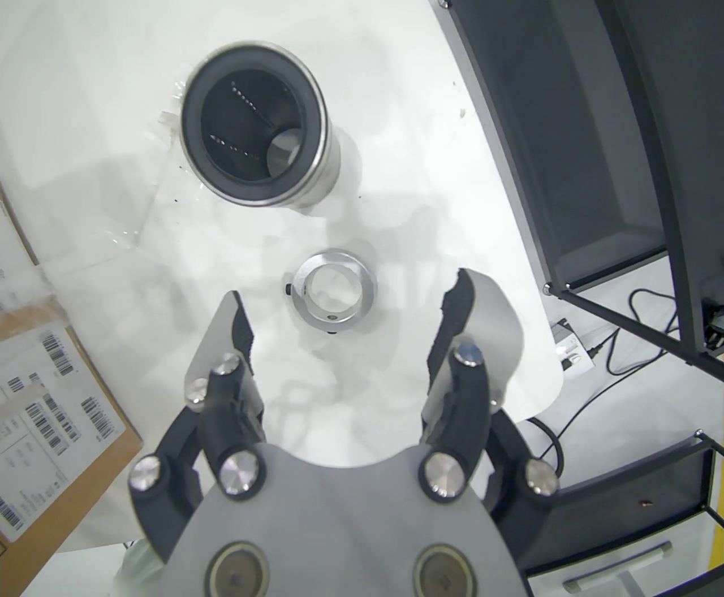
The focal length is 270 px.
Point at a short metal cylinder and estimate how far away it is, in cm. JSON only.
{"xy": [257, 135], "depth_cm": 12.7}
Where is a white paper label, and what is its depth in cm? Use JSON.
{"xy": [59, 434], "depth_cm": 16.1}
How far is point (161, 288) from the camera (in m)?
0.18
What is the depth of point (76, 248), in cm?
17.4
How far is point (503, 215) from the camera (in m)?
0.15
